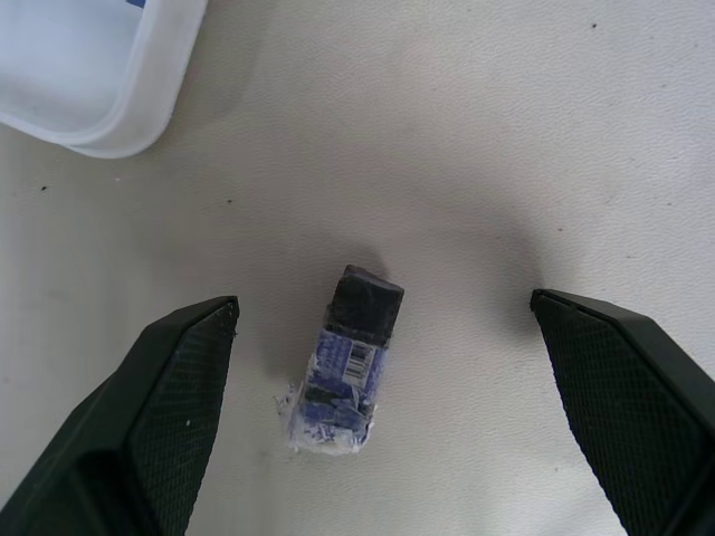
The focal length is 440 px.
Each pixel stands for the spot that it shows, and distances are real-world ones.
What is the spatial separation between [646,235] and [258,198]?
0.299ft

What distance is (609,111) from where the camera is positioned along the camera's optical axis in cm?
9.9

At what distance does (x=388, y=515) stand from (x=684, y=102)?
0.394ft

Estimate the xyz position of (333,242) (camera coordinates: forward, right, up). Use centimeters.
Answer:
(10.4, -0.4, 0.6)

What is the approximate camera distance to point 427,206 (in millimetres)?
102

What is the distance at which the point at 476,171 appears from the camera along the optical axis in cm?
10.0

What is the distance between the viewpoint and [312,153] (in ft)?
0.334

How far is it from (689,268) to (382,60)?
8.6 cm

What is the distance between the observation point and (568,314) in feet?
0.288

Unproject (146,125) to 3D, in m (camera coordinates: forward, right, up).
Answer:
(0.095, -0.045, 0.031)

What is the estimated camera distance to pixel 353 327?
0.090 m

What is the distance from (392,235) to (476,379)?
0.131 feet

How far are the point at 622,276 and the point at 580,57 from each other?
0.051 m

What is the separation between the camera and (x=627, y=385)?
6.9 centimetres

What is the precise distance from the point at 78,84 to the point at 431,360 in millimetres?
103

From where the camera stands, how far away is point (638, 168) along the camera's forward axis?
0.100m

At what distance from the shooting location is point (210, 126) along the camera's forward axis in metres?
0.103

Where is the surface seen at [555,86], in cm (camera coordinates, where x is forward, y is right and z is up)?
(9.8, 4.6, 4.1)
